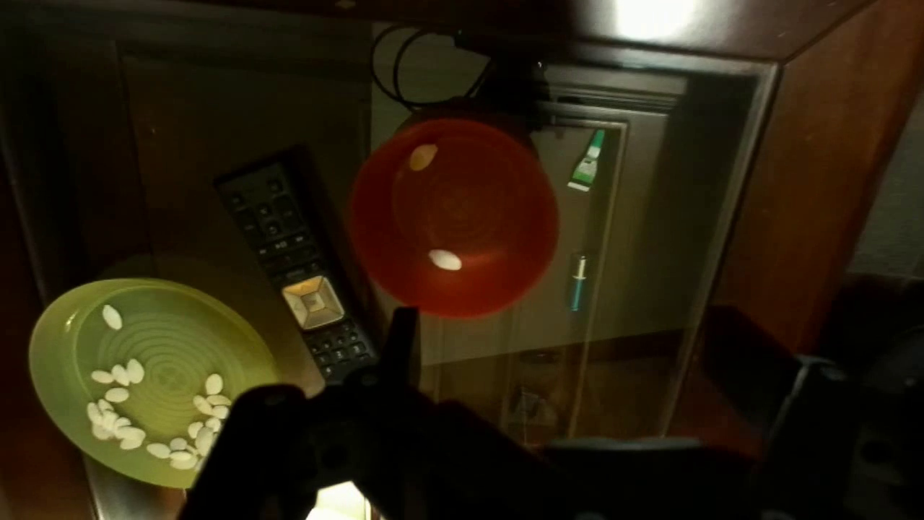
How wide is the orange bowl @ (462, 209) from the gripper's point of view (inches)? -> about 4.7 in
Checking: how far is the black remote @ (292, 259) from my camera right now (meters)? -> about 0.336 m
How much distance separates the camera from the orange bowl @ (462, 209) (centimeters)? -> about 33.8 cm
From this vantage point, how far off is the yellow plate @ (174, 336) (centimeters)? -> about 39.1 cm
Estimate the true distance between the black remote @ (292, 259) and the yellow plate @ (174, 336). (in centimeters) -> about 13.2 cm
